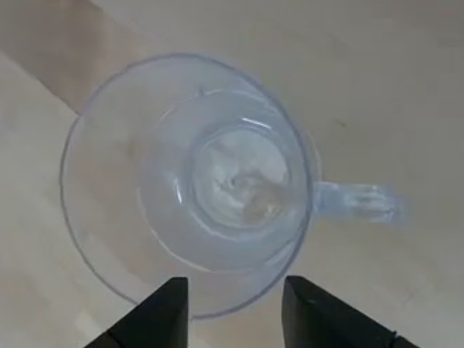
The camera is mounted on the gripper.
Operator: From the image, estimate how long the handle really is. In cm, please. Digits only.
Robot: 3
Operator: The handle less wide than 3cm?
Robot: yep
